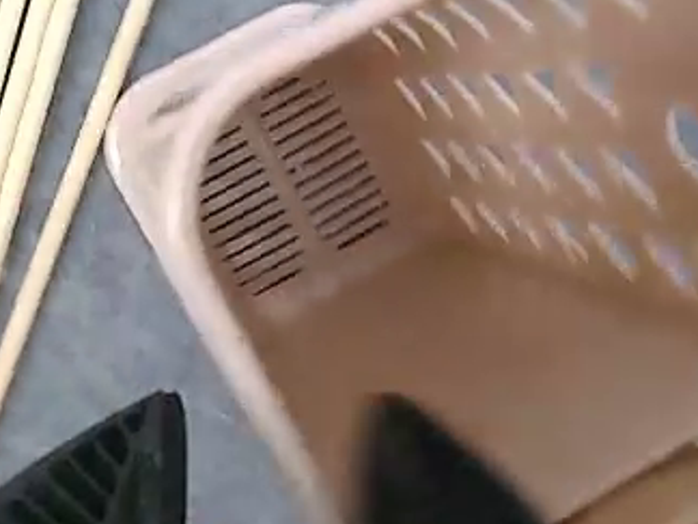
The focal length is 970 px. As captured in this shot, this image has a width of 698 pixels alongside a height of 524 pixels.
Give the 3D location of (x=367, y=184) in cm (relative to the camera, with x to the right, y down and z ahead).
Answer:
(0.5, -2.1, 26.6)

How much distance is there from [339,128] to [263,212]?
0.099 ft

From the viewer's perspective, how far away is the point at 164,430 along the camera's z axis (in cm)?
12.4

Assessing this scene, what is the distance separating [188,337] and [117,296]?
0.022 meters

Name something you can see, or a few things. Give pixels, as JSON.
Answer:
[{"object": "basket", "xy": [522, 184]}]

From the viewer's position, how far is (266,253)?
0.862 feet

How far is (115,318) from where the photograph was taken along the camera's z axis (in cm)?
25.5

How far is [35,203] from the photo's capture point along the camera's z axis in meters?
0.244

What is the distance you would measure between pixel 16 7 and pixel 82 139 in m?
0.035

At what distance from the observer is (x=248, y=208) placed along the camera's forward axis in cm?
25.9

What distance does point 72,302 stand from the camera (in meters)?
0.251

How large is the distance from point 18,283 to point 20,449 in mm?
45

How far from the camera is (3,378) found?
0.808 feet

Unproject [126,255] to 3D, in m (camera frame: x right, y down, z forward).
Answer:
(-0.059, -0.002, 0.253)

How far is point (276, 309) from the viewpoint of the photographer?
0.871 ft
